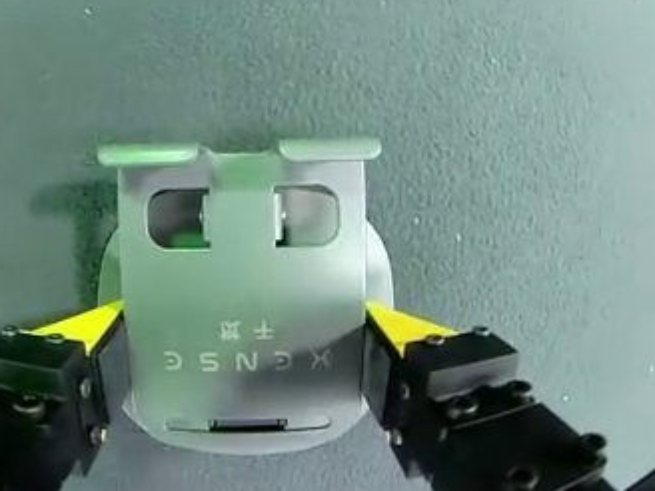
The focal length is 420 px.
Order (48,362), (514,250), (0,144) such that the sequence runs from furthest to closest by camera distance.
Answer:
(514,250), (0,144), (48,362)

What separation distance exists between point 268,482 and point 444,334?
0.082 meters

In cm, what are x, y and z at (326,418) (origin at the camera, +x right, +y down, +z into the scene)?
(0.1, 4.6, 10.7)

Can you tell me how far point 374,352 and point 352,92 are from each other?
0.229ft

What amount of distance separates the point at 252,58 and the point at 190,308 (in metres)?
0.069

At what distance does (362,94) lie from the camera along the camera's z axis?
11.4 centimetres

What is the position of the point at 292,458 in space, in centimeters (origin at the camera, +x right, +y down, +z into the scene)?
(-0.8, 7.0, 12.6)

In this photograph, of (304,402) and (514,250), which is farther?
(514,250)

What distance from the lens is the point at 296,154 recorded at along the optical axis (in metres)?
0.083

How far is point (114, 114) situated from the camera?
0.336 feet

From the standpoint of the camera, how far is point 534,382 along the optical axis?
138 millimetres

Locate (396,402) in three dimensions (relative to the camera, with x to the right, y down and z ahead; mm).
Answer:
(16, 35, 88)

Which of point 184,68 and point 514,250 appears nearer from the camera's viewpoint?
point 184,68

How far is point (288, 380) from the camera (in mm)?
102

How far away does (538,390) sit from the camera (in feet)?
0.458

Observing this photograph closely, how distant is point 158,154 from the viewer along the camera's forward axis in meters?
0.078

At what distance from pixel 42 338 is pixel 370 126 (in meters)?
0.099

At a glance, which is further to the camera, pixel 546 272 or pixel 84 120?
pixel 546 272

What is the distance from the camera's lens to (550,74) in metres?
0.124

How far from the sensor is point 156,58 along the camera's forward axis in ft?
0.336

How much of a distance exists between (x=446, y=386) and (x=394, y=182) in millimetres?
62

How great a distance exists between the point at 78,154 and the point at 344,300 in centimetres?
8.3

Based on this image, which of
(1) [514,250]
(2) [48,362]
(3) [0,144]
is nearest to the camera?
(2) [48,362]
